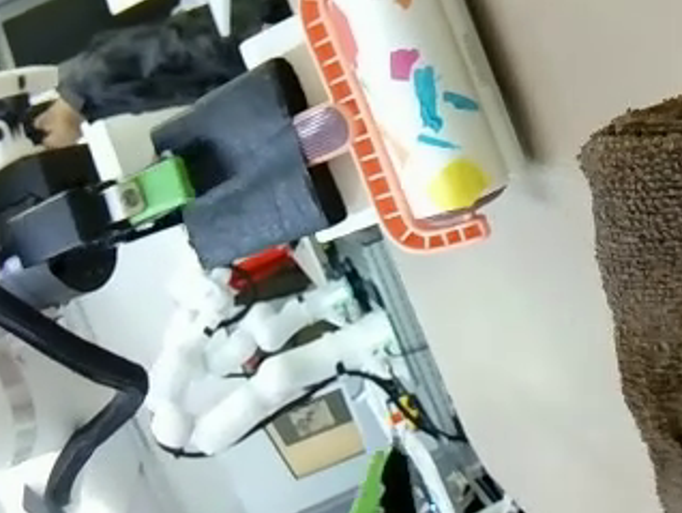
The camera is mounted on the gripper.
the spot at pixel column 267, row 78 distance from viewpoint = 352mm
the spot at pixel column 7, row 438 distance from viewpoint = 423mm
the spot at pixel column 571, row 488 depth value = 483mm
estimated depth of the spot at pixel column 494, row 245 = 431mm
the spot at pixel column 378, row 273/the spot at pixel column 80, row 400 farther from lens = the spot at pixel column 378, row 273
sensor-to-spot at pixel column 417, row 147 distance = 307mm
